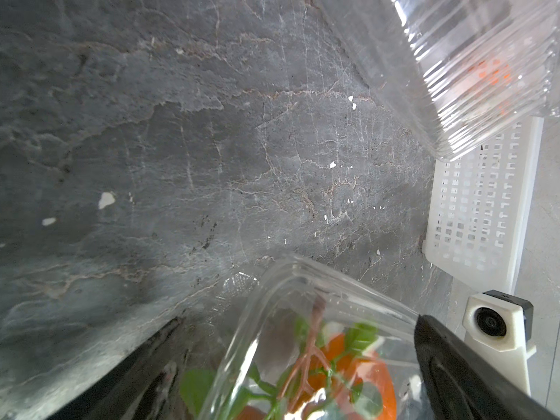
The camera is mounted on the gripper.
Which way, and how far, should the hand shift sideways to be centered on the white basket near (x=482, y=186)? (in inches)
8.7 inches to the right
Given the gripper's current pointing direction, how far ahead of the fingertips is the white basket near (x=482, y=186)? (in inches)
7.9 inches
